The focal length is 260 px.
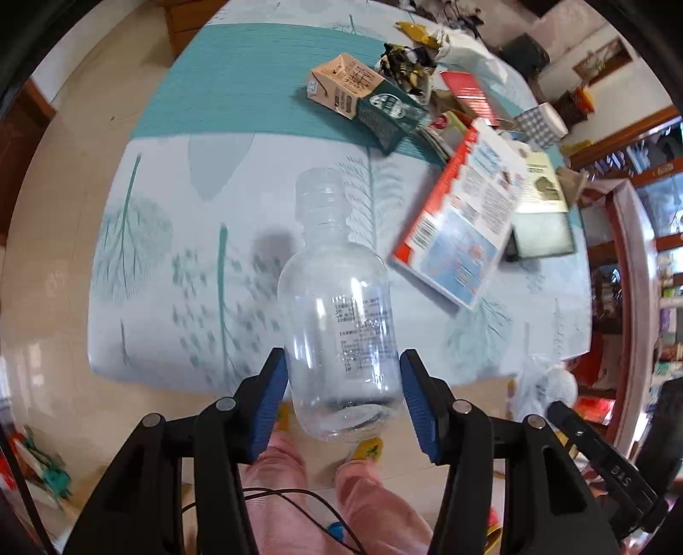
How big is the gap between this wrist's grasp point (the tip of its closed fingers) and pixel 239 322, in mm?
76

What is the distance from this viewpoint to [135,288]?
0.478ft

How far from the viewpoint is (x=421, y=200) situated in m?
0.211

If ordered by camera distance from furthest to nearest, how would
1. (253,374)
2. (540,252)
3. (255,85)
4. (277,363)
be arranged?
(540,252) → (255,85) → (253,374) → (277,363)

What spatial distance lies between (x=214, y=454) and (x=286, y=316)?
0.252 ft

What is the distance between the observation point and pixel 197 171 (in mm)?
166

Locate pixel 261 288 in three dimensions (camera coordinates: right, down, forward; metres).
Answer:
(-0.053, -0.001, 0.170)

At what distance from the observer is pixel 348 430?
0.403 ft

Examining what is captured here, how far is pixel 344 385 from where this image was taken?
4.71 inches

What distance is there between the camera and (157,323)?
14.9 cm

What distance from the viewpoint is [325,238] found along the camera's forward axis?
12.2 centimetres

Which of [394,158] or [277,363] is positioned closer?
[277,363]

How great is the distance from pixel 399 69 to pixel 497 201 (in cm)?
17.3

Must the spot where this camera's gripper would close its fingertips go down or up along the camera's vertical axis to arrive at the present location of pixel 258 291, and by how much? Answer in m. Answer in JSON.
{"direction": "up", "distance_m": 0.033}

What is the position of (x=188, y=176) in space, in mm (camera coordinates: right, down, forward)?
(-116, -86, 163)

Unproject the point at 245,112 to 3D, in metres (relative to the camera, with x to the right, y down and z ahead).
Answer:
(-0.083, -0.154, 0.180)

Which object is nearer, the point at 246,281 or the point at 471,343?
the point at 246,281

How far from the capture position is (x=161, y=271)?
0.153m

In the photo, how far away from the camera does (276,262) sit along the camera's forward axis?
6.89 inches

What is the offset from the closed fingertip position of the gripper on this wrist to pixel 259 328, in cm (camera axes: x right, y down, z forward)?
(-5.3, -0.9, 3.7)

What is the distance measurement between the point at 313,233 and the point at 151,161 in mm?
166

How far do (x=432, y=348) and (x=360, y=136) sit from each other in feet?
0.625

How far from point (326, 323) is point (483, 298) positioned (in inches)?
6.67

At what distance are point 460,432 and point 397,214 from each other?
0.173 meters

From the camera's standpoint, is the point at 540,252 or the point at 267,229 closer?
the point at 267,229

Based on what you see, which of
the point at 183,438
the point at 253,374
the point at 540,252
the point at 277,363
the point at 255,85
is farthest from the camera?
the point at 540,252

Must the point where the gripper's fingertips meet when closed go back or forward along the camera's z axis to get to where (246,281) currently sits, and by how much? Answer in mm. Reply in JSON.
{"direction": "forward", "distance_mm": 38}
